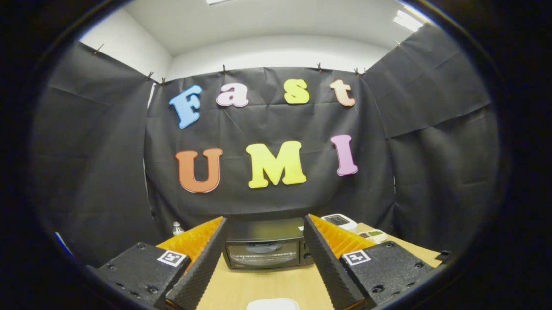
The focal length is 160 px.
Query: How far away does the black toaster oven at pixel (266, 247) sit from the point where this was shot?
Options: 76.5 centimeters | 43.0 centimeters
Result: 43.0 centimeters
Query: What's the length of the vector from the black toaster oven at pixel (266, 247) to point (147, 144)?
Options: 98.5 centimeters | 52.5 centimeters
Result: 98.5 centimeters
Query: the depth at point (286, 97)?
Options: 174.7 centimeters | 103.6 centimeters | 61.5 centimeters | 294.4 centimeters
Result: 103.6 centimeters
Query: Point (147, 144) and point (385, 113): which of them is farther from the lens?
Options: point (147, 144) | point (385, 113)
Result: point (385, 113)
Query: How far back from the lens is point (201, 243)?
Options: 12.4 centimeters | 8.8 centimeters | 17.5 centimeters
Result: 8.8 centimeters
